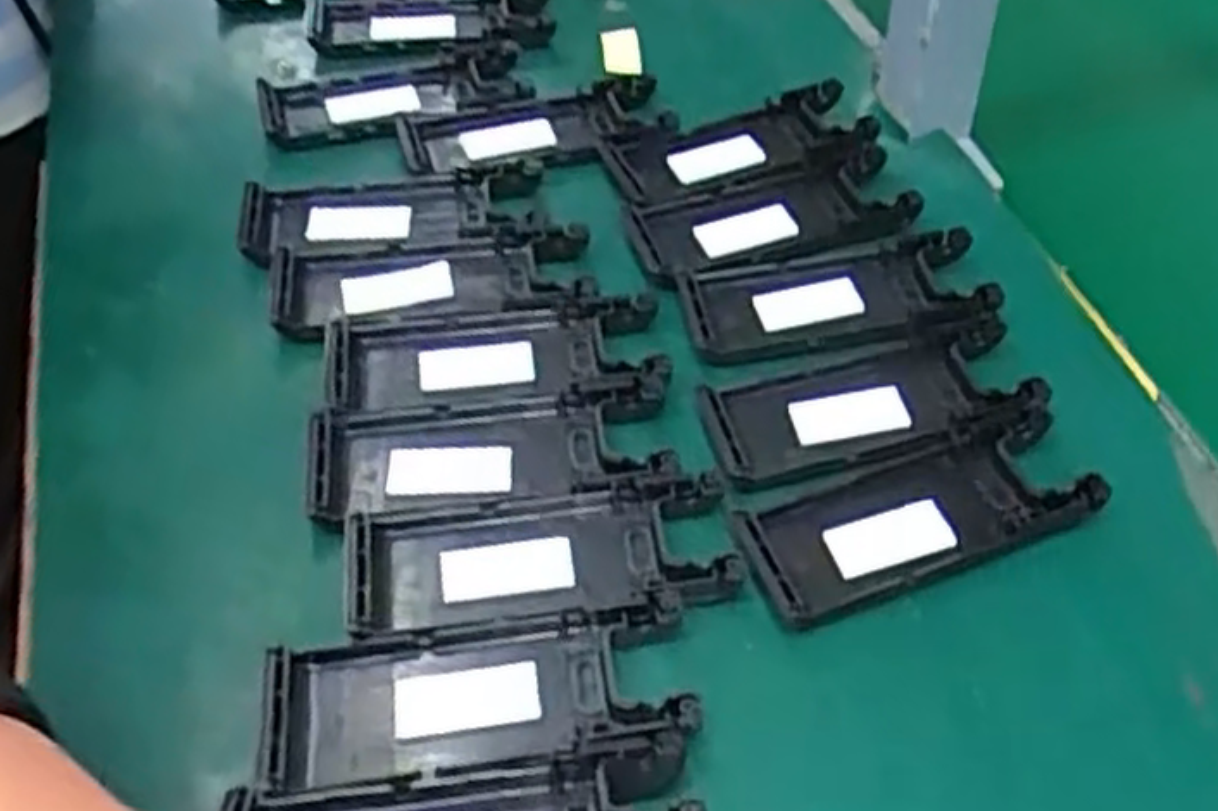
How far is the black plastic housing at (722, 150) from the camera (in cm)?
47.3
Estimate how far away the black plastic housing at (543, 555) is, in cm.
33.9
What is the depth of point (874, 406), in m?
0.379
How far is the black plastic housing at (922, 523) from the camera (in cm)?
35.6
